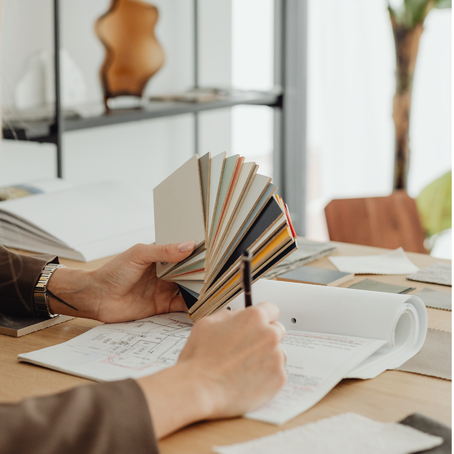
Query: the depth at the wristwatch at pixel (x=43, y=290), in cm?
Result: 106.1 cm.
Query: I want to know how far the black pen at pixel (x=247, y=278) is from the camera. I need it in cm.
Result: 83.0 cm.
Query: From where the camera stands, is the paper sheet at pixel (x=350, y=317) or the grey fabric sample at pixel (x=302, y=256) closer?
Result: The paper sheet.
